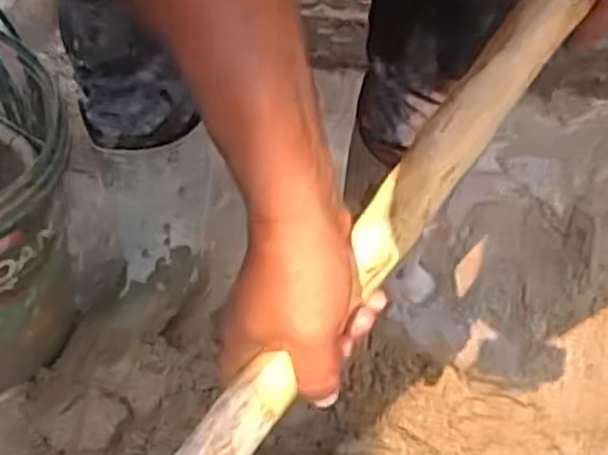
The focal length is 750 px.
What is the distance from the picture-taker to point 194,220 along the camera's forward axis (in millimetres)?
902

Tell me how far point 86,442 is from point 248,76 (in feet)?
1.850

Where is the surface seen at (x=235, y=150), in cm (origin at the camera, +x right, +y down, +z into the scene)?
(-3.9, -4.0, 41.9)

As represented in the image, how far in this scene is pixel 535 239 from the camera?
3.736 feet

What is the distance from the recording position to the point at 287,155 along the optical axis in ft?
1.349

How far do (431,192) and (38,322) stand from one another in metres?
0.570

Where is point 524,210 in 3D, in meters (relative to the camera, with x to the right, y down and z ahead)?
(0.310, -0.015, 1.184)

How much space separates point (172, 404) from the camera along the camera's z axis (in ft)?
2.843

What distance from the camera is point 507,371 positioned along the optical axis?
100.3 cm

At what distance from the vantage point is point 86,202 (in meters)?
1.123

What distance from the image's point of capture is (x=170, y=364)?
34.95 inches

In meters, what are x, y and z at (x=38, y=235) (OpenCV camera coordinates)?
(-0.280, 0.008, 0.765)

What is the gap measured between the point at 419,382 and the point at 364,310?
0.502 meters

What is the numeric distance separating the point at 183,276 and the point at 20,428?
0.287 m

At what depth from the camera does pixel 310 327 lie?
41.5cm

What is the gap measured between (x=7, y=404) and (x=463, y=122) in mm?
702

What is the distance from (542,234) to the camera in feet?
3.751
